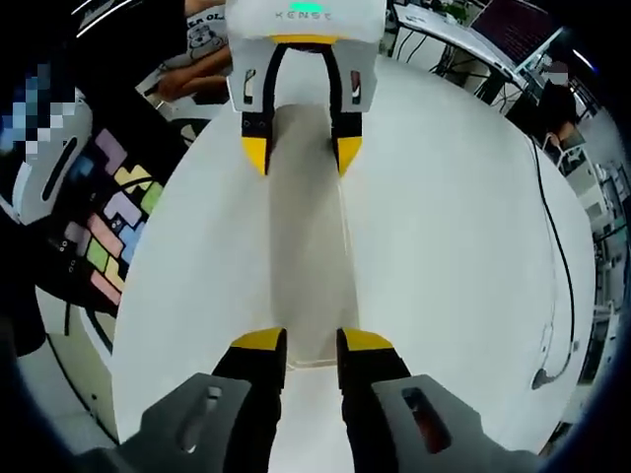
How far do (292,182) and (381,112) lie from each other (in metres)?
0.174

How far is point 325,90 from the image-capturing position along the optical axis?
241 millimetres

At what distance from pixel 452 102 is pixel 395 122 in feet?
0.577

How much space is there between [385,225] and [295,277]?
0.100m

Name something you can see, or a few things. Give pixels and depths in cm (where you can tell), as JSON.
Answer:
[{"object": "case", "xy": [306, 236], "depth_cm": 13.6}, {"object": "cable", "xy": [552, 256]}]

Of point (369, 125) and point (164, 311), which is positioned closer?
point (164, 311)

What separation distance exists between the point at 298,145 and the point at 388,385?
0.181m

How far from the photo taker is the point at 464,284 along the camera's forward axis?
163 millimetres

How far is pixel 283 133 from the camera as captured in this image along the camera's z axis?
177mm

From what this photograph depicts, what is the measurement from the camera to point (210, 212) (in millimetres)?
183

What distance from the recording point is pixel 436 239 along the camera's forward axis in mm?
176

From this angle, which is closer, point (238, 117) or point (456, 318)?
point (456, 318)

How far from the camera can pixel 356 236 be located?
17.7 cm

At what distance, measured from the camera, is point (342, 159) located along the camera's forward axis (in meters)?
0.176

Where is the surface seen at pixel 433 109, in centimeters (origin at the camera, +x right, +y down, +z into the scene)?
(18.8, -19.8, 23.9)

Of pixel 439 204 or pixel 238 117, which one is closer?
pixel 439 204

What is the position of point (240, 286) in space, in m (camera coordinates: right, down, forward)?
(-0.061, 0.042, 0.163)

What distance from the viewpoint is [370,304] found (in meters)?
0.160
